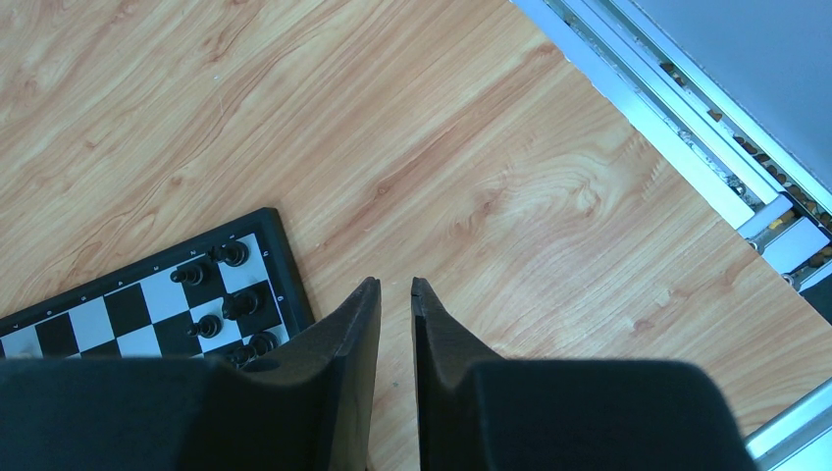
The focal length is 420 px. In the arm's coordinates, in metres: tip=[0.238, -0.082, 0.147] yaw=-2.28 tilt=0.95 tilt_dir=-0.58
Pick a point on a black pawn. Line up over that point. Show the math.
Black pawn: pixel (188, 275)
Going straight down, the gripper lands at: (439, 277)
Error right in the image: about -0.167 m
Error up in the image: about 0.000 m
Image right, in the arm's axes = (cos(yaw), sin(yaw)) = (cos(-2.28), sin(-2.28)) = (-0.651, -0.759)
Image up, in the arm's axes = (-sin(yaw), cos(yaw)) = (0.759, -0.651)
Move = error right * image right + error up * image up = -0.167 * (-0.651, -0.759) + 0.000 * (0.759, -0.651) = (0.109, 0.127) m
Goal = tip + move = (0.238, -0.082) + (0.109, 0.127) = (0.347, 0.045) m
Distance to move = sqrt(0.109^2 + 0.127^2) = 0.167 m
Already lined up (within 0.02 m)? 0.167 >= 0.02, so no
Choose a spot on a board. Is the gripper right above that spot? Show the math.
Board: pixel (126, 316)
Going straight down, the gripper lands at: (439, 277)
Error right in the image: about -0.224 m
Error up in the image: about -0.030 m
Image right, in the arm's axes = (cos(yaw), sin(yaw)) = (cos(-2.28), sin(-2.28)) = (-0.651, -0.759)
Image up, in the arm's axes = (-sin(yaw), cos(yaw)) = (0.759, -0.651)
Move = error right * image right + error up * image up = -0.224 * (-0.651, -0.759) + (-0.030) * (0.759, -0.651) = (0.123, 0.190) m
Goal = tip + move = (0.238, -0.082) + (0.123, 0.190) = (0.361, 0.108) m
Distance to move = sqrt(0.123^2 + 0.190^2) = 0.226 m
Lined up (within 0.02 m)? 0.226 >= 0.02, so no
